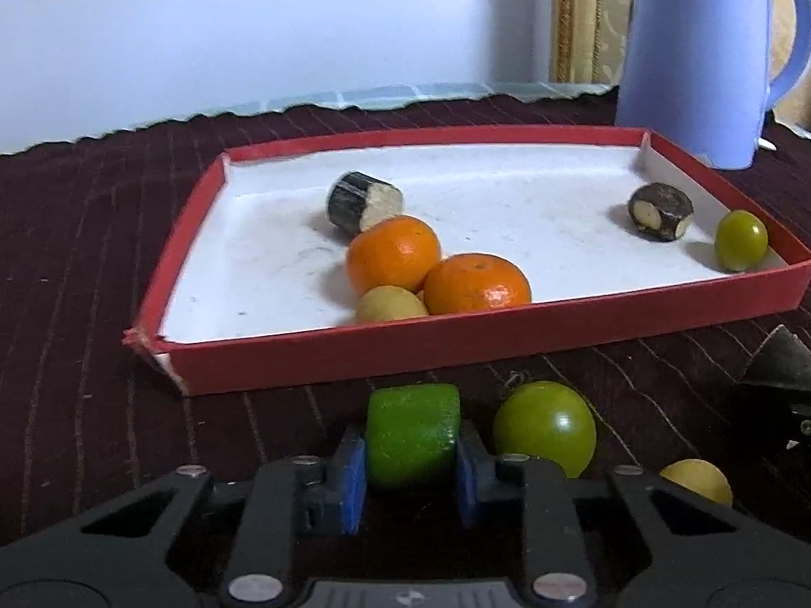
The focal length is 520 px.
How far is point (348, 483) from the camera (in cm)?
10.7
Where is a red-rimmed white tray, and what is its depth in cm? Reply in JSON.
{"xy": [250, 301], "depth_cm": 24.2}
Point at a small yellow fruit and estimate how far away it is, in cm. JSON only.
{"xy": [385, 304], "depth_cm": 19.8}
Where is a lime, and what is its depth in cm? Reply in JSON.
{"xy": [739, 238], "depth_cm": 24.4}
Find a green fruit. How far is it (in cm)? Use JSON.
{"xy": [547, 420], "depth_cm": 15.0}
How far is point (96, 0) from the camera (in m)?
0.65
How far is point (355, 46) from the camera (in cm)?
77.3
